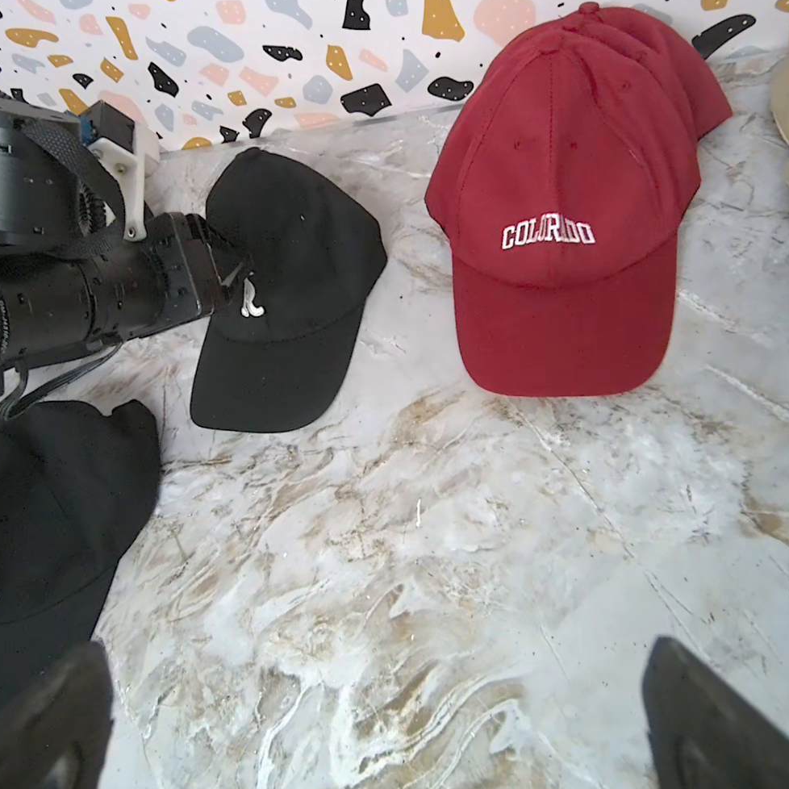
Q: How long is the red cap located at (565,183), as best you can tell in cm? Return JSON.
A: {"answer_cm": 30.7}
Q: Ignore everything else; how wide is the red cap located at (565,183) in cm? Return JSON.
A: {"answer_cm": 18.9}
Q: Is it the red cap located at (565,183) or the black cap located at (274,361) that's closer to the camera? Return JSON.
A: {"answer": "red cap"}
Q: How long would a straight line from the black cap located at (274,361) to the red cap located at (565,183) be in cm? Return JSON.
A: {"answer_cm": 27.5}
